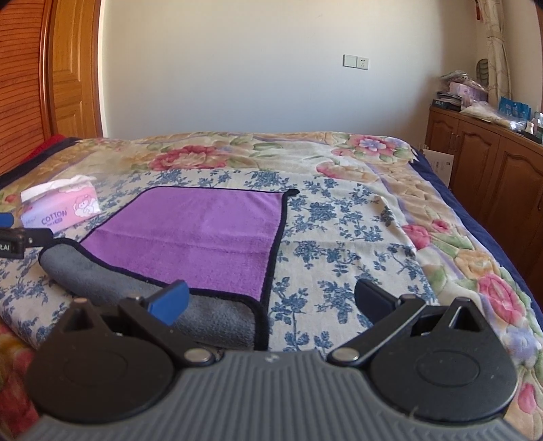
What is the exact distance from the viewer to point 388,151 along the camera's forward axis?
2.681 ft

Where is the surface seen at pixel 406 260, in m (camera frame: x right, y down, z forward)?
(0.176, 0.051, 0.297)

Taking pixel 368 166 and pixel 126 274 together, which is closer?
pixel 126 274

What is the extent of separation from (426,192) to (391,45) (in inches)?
54.09

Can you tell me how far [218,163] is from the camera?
0.69 metres

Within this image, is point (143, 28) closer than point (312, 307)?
No

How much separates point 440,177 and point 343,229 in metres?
1.33

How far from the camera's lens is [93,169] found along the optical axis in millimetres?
665

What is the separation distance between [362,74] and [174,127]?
4.562 ft

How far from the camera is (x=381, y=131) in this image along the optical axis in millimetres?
1566

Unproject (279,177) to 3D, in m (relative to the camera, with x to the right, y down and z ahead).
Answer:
(0.013, -0.095, 0.533)

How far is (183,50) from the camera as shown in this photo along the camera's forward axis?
137.0 cm

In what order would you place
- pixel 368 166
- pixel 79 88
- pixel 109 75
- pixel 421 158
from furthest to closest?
pixel 109 75 → pixel 79 88 → pixel 421 158 → pixel 368 166

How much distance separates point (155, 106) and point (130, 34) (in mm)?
674

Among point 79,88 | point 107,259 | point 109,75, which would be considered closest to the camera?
point 107,259

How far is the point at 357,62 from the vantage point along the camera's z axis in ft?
4.42

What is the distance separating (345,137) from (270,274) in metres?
0.80

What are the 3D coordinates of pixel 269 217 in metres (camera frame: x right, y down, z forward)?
(-0.006, -0.007, 0.380)

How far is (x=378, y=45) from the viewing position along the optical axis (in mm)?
1261

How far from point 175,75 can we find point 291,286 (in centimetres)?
179.3

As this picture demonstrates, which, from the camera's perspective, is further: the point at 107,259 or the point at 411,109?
the point at 411,109

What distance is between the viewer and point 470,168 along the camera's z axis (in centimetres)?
102.9

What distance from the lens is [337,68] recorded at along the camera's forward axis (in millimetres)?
1386
